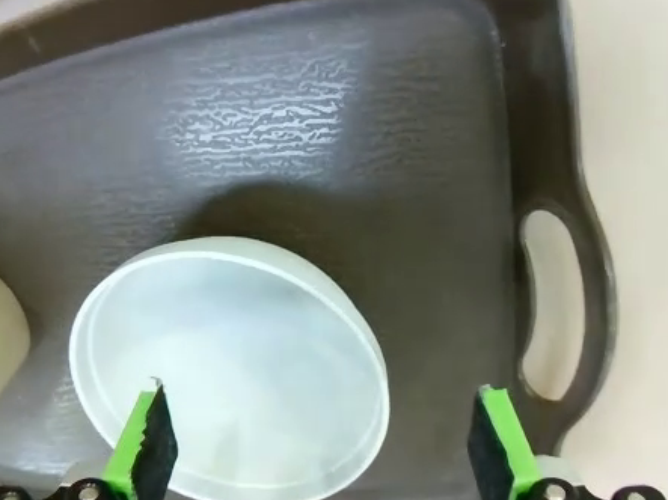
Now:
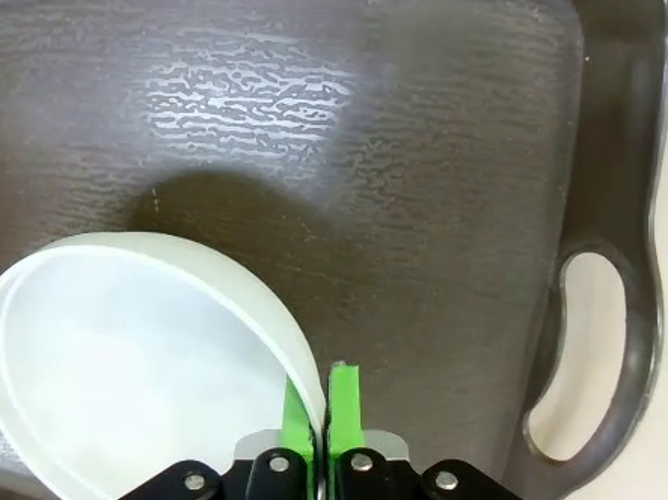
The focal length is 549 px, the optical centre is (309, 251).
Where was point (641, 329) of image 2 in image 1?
[594, 275]
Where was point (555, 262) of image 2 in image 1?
[513, 222]
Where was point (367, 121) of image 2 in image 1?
[328, 133]
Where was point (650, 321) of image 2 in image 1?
[599, 267]
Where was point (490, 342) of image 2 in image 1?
[472, 302]
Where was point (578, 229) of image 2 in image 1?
[525, 191]
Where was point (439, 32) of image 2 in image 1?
[373, 49]
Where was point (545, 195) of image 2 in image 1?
[492, 168]
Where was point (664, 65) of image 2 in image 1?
[565, 40]
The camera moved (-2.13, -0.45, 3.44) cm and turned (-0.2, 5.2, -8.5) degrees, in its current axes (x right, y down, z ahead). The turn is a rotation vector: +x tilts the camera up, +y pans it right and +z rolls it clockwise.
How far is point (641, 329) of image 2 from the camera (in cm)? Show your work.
Same point in image 1: (594, 275)
Lens distortion: too large to triangulate
Depth by eye ≈ 14.5 cm
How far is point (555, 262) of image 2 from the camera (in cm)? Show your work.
Same point in image 1: (513, 222)
Lens distortion: too large to triangulate
Depth by eye ≈ 16.9 cm
